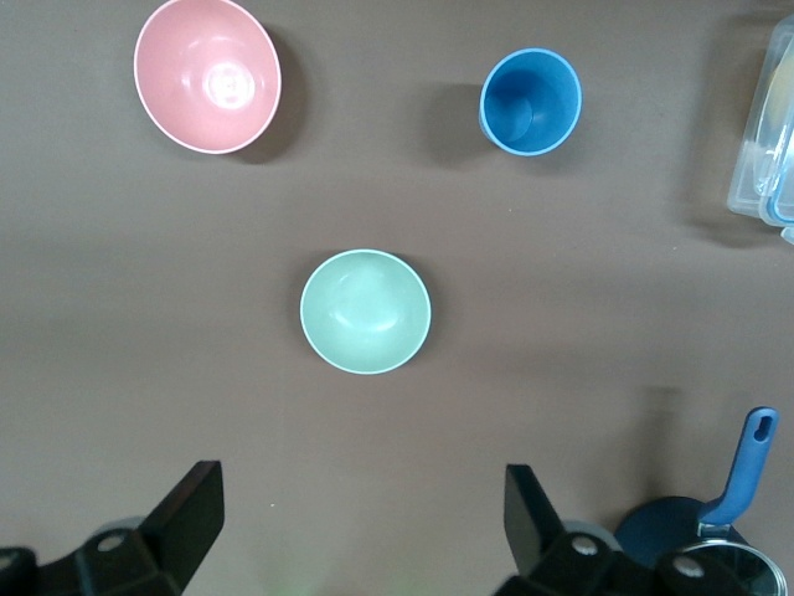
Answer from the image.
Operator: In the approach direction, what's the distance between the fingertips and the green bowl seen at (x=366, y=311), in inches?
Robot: 15.0 in forward.
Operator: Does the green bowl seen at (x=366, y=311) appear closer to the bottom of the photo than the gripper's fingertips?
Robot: No.
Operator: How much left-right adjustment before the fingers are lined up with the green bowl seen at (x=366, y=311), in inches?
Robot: That's 0.9 in left.
